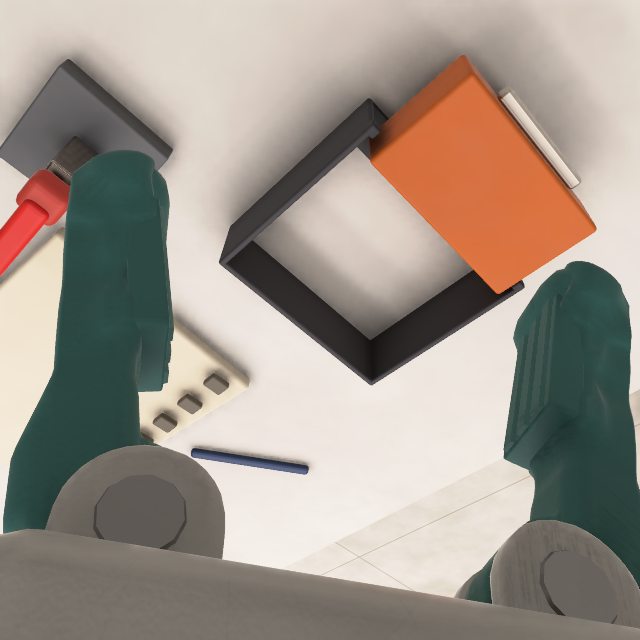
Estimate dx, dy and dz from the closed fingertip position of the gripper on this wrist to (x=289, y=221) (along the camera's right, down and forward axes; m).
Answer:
(-0.031, -0.065, 0.364)

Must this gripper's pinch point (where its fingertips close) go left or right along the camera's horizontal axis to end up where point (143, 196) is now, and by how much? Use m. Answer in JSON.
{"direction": "left", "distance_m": 0.036}

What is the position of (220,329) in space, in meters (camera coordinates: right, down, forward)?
(-0.091, 0.009, 0.559)

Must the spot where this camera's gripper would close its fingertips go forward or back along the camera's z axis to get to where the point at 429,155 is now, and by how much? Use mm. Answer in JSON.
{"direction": "forward", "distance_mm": 258}

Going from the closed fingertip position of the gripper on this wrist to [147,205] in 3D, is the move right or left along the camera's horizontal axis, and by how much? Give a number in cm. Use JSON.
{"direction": "left", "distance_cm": 3.5}

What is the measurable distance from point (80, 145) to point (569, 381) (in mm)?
410

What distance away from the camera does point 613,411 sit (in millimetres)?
96

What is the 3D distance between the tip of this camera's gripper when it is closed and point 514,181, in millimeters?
300

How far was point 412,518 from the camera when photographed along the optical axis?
2016 mm

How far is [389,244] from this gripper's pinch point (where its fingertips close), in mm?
380

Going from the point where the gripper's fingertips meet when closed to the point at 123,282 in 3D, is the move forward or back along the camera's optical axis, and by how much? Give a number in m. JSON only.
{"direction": "back", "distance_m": 0.033}

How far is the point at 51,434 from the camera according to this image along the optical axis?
0.230ft

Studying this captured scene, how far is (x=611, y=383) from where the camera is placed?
0.336 feet

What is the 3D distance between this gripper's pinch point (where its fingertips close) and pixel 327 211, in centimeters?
36.4

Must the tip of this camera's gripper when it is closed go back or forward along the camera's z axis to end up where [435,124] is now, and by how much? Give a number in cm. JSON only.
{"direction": "forward", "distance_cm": 24.6}

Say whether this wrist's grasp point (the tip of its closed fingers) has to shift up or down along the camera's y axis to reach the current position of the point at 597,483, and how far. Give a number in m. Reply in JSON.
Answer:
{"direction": "down", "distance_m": 0.036}

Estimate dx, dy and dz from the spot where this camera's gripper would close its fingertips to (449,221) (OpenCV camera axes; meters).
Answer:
(0.079, -0.052, 0.286)

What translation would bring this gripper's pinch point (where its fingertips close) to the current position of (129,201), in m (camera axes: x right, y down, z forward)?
(-0.038, -0.006, -0.023)

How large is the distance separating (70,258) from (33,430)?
0.102 ft

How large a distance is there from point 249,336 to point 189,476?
0.496 metres
